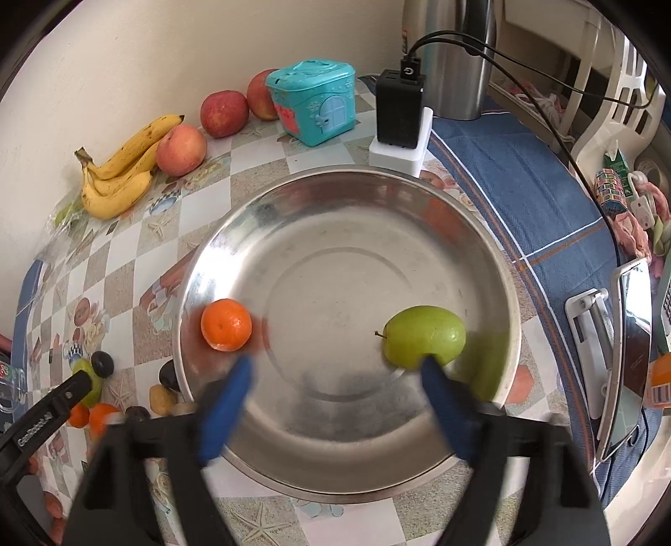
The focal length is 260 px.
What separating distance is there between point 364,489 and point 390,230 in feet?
0.597

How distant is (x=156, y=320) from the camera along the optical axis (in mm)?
197

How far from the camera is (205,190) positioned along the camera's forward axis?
0.824 feet

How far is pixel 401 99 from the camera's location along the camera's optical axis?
15.4 centimetres

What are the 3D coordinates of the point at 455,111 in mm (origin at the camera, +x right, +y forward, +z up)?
(160, 254, 236)

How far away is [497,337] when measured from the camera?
5.34 inches

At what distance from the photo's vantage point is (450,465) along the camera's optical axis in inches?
4.07

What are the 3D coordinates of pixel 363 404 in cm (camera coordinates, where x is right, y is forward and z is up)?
(1.9, 15.3, -7.4)

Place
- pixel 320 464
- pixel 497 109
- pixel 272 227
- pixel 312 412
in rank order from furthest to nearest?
1. pixel 497 109
2. pixel 272 227
3. pixel 312 412
4. pixel 320 464

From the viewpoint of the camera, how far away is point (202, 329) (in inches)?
6.26

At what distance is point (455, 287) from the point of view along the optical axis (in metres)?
0.173

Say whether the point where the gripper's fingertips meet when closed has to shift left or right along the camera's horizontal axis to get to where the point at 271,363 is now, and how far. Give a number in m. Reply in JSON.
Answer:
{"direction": "left", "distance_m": 0.045}

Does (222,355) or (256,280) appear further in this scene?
(256,280)

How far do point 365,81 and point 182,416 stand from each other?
18.82 inches

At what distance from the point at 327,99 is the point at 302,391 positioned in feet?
0.862

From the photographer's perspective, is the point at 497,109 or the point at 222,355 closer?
the point at 222,355

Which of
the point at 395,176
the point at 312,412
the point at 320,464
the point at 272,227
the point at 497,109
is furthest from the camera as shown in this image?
the point at 497,109

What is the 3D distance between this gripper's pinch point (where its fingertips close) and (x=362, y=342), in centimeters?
4.5

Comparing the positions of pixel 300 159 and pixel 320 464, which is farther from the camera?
pixel 300 159

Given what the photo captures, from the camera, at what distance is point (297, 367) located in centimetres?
16.8

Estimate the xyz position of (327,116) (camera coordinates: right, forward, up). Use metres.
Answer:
(-0.008, 0.226, 0.180)

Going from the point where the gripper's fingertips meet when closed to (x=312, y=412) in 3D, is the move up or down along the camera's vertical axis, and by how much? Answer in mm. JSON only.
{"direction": "down", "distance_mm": 44}

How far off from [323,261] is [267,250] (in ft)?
0.160

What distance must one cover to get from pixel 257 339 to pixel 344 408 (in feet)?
0.259

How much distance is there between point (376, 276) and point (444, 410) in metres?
0.123

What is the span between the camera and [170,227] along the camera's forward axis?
237mm

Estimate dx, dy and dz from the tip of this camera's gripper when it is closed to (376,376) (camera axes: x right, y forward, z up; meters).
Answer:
(0.027, 0.031, -0.021)
